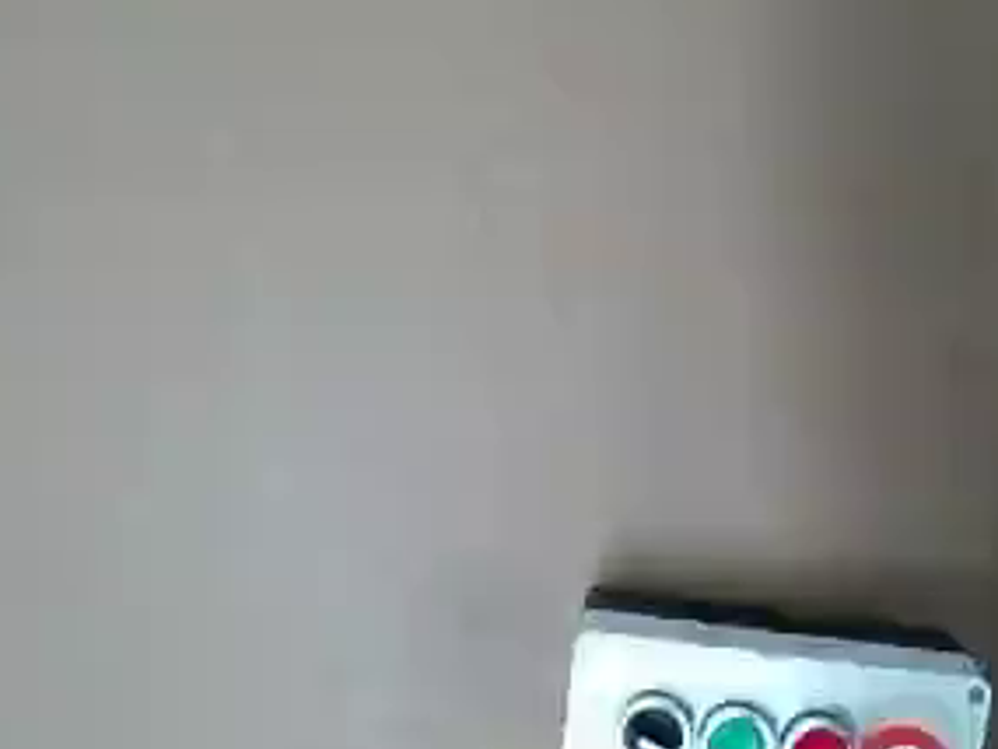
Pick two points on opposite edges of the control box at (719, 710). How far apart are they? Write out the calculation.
Real size ~ 16.9 cm
Edges: (568, 692), (981, 743)
Apparent size = sqrt((981 - 568)**2 + (743 - 692)**2) = 416 px
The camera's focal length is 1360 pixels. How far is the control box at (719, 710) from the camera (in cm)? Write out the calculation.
Depth = focal length * real size / apparent size = 1360 * 16.9 / 416 = 55.2 cm
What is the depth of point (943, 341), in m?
0.59
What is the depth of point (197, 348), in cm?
59.0
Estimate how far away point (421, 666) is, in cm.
61.6
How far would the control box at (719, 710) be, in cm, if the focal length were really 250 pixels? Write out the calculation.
Depth = focal length * real size / apparent size = 250 * 16.9 / 416 = 10.2 cm
